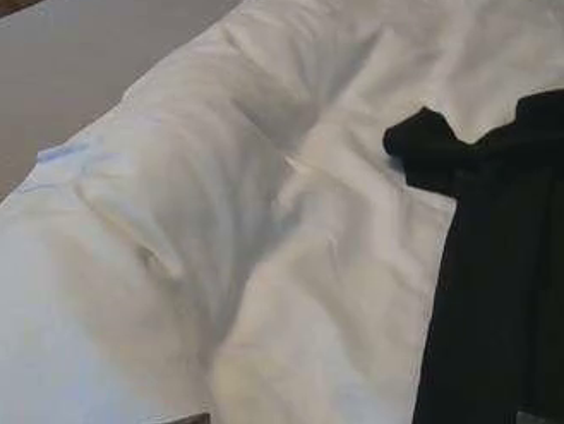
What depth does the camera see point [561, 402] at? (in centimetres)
Somewhere near 34.7 centimetres.
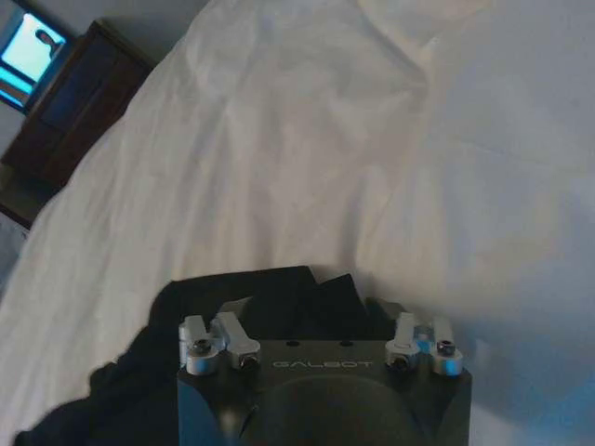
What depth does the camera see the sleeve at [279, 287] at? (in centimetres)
Somewhere near 25.2 centimetres.
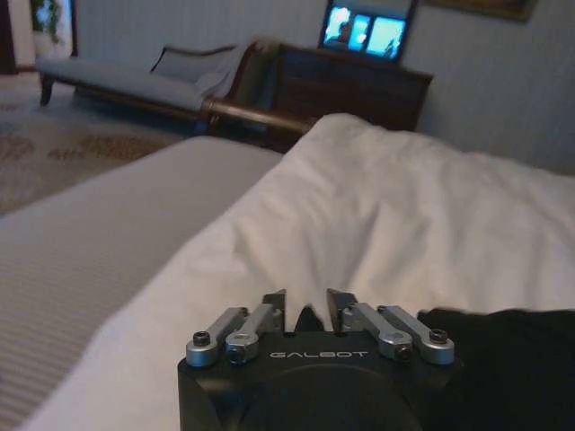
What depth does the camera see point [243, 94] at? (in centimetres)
Somewhere near 274.1 centimetres.
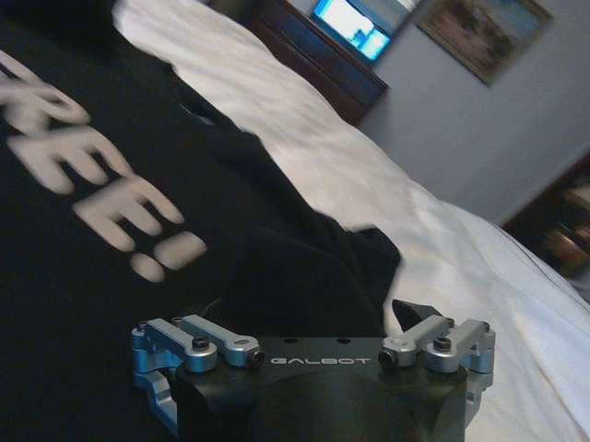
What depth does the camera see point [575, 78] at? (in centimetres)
Somewhere near 277.1 centimetres.
